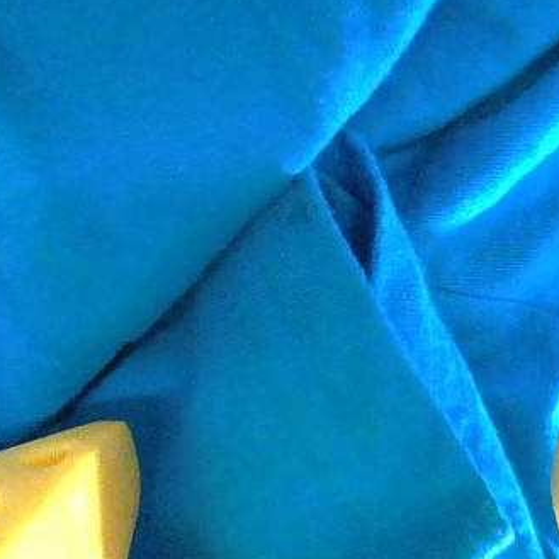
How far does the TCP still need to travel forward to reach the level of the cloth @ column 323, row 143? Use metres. 0.011 m ahead.
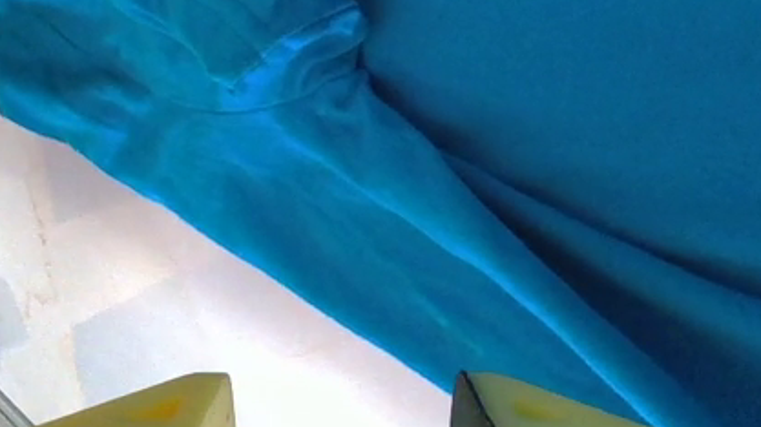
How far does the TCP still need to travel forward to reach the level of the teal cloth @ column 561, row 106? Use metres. 0.093 m ahead.
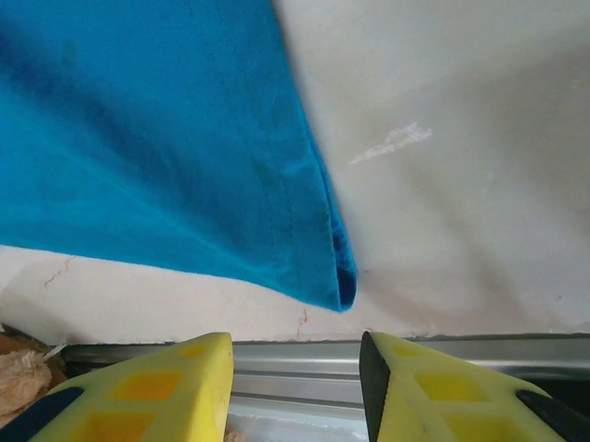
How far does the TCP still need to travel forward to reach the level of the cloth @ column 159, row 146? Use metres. 0.048 m ahead.
